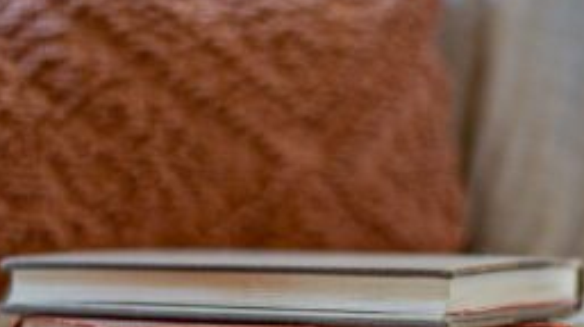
Question: need distance the book @ (x=298, y=287) to the surface at (x=267, y=160)
[m] Round it. Tell me briefly.
Answer: Somewhere around 0.18 metres.

Question: The stack of book @ (x=285, y=319) — depth? [m] Round it. Tell me briefly.
Answer: I'd say 0.74 metres.

Question: The surface at (x=28, y=121) is how far from the camera? [m] Round it. Tell me briefly.
Answer: The depth is 0.88 metres.

Question: From where this photo was taken, how far away is the book @ (x=298, y=287)? [m] Round it. Tell me briefly.
Answer: The depth is 0.74 metres.

Question: Who's farther from the camera here, the surface at (x=267, y=160) or the surface at (x=466, y=319)? Tell me briefly.
Answer: The surface at (x=267, y=160) is deeper.

Question: Distance of the surface at (x=187, y=66) from the lens? [m] Round it. Tell me briefly.
Answer: Its depth is about 0.90 metres.

Question: What's the distance between the stack of book @ (x=285, y=319) and the surface at (x=28, y=121)? [m] Round it. Tell me briefly.
Answer: About 0.21 metres.

